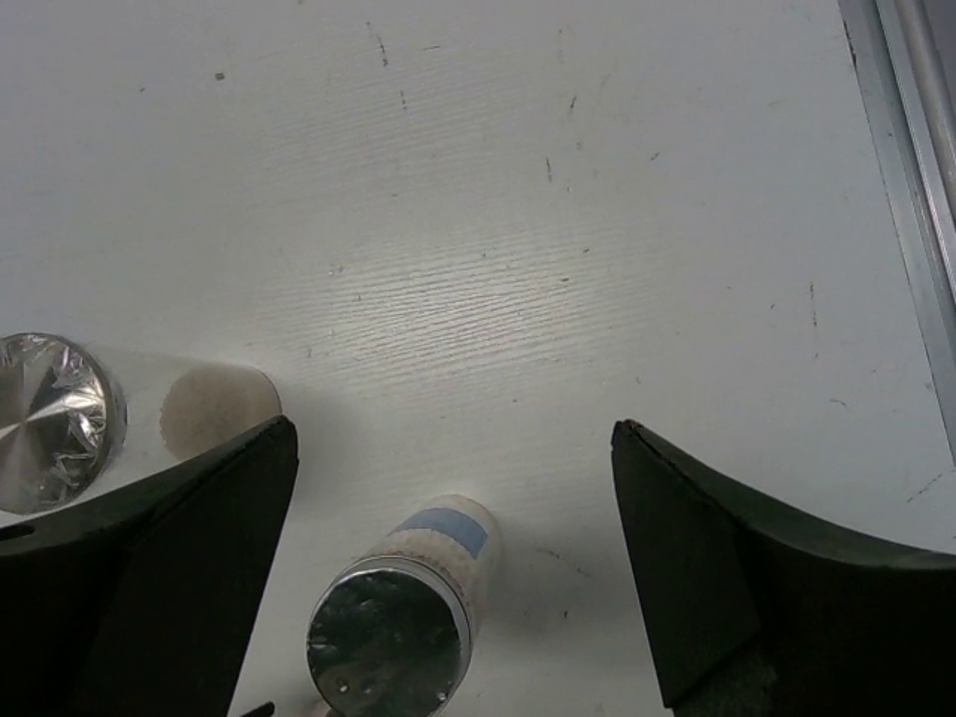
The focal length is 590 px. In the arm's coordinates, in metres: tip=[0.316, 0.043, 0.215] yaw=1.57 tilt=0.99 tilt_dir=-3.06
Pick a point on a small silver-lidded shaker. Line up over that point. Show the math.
Small silver-lidded shaker: pixel (393, 628)
Spot straight below the gripper: (511, 429)
Error right in the picture ≈ -0.030 m
Error up in the picture ≈ -0.069 m
Picture right, in the arm's axes = (cos(yaw), sin(yaw)) = (cos(1.57), sin(1.57)) = (0.001, 1.000)
Picture up, in the arm's axes = (-sin(yaw), cos(yaw)) = (-1.000, 0.001)
Move = error right * picture right + error up * picture up = -0.030 * (0.001, 1.000) + (-0.069) * (-1.000, 0.001) = (0.069, -0.030) m
Goal = tip + move = (0.316, 0.043) + (0.069, -0.030) = (0.385, 0.013) m
Distance to move = sqrt(0.069^2 + (-0.030)^2) = 0.075 m
Lined up before the move (within 0.02 m)? 0.075 >= 0.02, so no
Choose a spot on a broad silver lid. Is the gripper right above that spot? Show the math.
Broad silver lid: pixel (61, 410)
Spot straight below the gripper: (511, 429)
Error right in the picture ≈ -0.157 m
Error up in the picture ≈ 0.006 m
Picture right, in the arm's axes = (cos(yaw), sin(yaw)) = (cos(1.57), sin(1.57)) = (0.001, 1.000)
Picture up, in the arm's axes = (-sin(yaw), cos(yaw)) = (-1.000, 0.001)
Move = error right * picture right + error up * picture up = -0.157 * (0.001, 1.000) + 0.006 * (-1.000, 0.001) = (-0.006, -0.157) m
Goal = tip + move = (0.316, 0.043) + (-0.006, -0.157) = (0.310, -0.114) m
Distance to move = sqrt((-0.006)^2 + (-0.157)^2) = 0.157 m
Lined up (within 0.02 m)? 0.157 >= 0.02, so no
